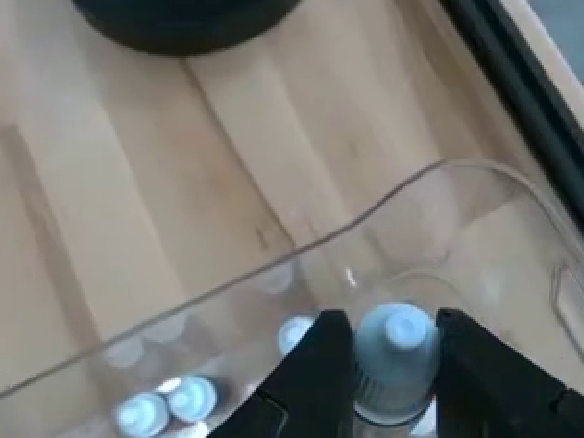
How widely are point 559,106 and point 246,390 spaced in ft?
0.66

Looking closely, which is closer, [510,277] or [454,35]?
[510,277]

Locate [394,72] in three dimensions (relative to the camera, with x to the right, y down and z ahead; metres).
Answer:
(0.054, -0.076, 0.324)

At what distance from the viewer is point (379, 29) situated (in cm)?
33.1

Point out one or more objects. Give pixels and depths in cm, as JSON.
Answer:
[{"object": "white cap", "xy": [402, 329], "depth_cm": 9.5}]

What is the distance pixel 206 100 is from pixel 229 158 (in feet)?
0.11

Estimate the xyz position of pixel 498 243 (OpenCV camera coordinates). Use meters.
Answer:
(0.100, 0.012, 0.295)

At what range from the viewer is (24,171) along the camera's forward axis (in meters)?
0.33

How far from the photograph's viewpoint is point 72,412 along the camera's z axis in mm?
296

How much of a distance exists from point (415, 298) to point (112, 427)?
15.3 cm

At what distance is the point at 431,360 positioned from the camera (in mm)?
95

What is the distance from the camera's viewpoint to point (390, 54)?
0.33m

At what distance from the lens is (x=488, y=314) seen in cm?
28.7

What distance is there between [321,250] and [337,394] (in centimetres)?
23.0

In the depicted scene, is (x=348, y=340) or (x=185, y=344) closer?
(x=348, y=340)

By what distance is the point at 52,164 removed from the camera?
1.083 feet

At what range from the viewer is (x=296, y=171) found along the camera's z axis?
12.42 inches
